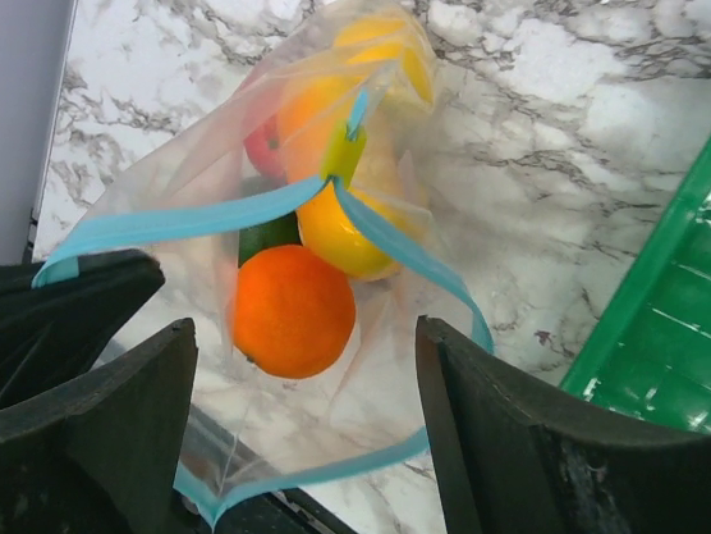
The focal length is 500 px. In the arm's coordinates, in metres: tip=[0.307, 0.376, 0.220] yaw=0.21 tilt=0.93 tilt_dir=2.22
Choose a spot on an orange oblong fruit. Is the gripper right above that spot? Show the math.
Orange oblong fruit: at (293, 313)
Going straight down, the gripper lands at: (477, 278)
Offset right in the image ≈ -0.069 m
Offset up in the image ≈ -0.012 m
Image right, in the arm's axes = (cos(yaw), sin(yaw)) = (cos(0.21), sin(0.21)) = (0.978, 0.208)
Image up, in the arm's axes = (-sin(yaw), cos(yaw)) = (-0.208, 0.978)
Move = offset right × image right + offset up × image up = -0.069 × (0.978, 0.208) + (-0.012) × (-0.208, 0.978) = (-0.065, -0.026) m
New position = tip + move = (0.307, 0.376) + (-0.065, -0.026) = (0.242, 0.350) m
Distance to move = √((-0.065)² + (-0.026)²) = 0.070 m
Lined up (within 0.02 m)? 0.070 ≥ 0.02, so no
